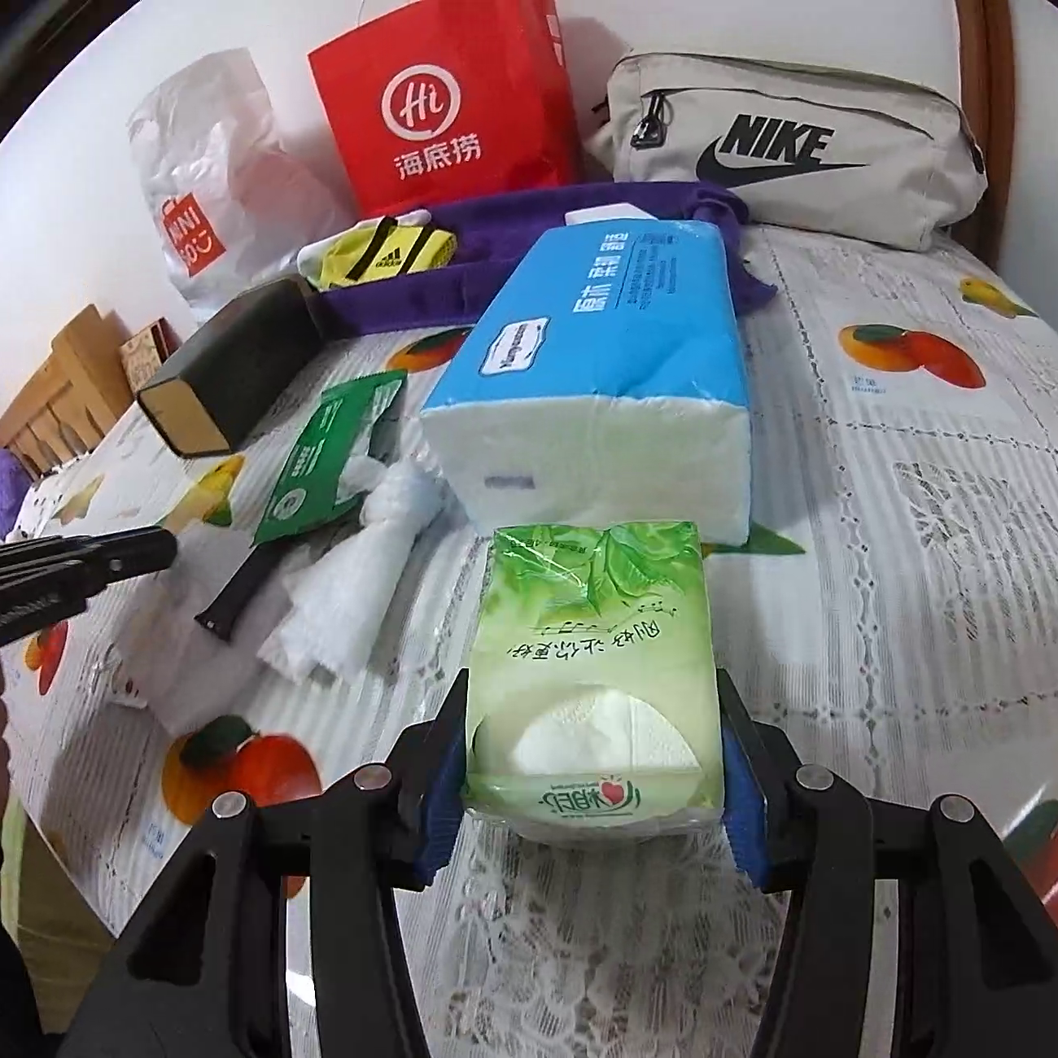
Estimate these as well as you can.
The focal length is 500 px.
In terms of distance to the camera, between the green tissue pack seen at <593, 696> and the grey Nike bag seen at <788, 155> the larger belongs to the grey Nike bag.
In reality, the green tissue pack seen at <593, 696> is 0.051 m wide.
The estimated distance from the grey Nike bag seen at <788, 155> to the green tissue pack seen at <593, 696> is 0.430 m.
